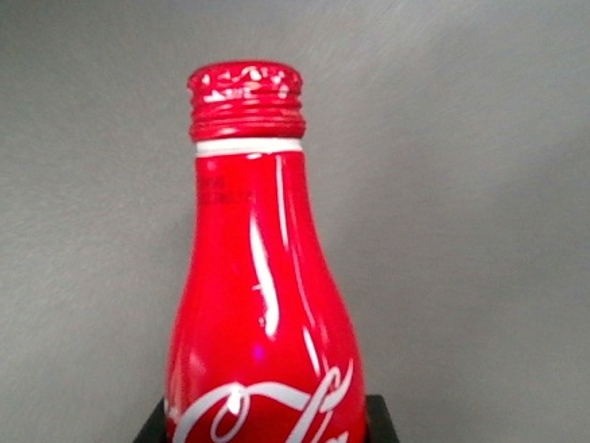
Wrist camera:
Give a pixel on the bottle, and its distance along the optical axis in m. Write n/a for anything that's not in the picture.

column 261, row 362, 0.111 m

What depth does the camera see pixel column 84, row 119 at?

About 0.223 m.

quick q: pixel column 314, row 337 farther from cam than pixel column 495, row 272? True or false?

False.

